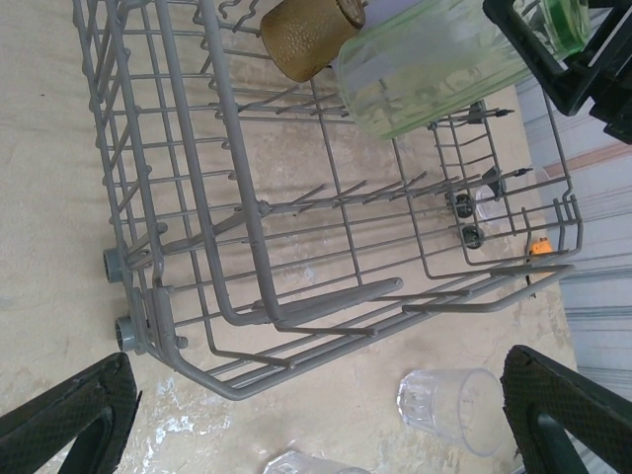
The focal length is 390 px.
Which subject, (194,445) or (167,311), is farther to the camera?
(194,445)

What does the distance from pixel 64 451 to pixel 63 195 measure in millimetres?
187

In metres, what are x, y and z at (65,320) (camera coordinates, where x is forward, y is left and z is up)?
(0.283, 0.183, -0.064)

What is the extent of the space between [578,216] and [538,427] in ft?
1.544

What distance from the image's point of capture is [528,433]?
0.083m

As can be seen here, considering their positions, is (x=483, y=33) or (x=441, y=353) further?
(x=441, y=353)

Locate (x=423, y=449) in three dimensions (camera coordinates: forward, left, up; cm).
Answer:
(45.4, -13.2, -25.6)

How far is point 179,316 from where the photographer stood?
0.329 m

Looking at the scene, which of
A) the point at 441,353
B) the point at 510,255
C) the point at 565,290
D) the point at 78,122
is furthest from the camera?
the point at 565,290

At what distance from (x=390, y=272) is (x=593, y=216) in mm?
532

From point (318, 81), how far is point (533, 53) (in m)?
0.320

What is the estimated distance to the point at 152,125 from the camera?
1.134 feet

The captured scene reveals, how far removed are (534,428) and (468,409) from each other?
0.418 m

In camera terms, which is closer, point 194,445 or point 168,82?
point 194,445

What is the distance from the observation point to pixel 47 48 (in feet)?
1.024

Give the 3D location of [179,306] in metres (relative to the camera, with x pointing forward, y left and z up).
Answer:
(0.330, 0.114, -0.062)

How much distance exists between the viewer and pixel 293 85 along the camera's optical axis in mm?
451

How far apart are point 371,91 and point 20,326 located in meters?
0.297

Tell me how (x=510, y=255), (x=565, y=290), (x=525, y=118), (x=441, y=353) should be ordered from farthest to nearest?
(x=525, y=118) > (x=565, y=290) > (x=510, y=255) > (x=441, y=353)

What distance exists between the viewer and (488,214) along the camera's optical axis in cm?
60.3

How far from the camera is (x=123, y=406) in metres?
0.089

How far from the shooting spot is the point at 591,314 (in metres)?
0.752

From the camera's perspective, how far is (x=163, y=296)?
0.576ft
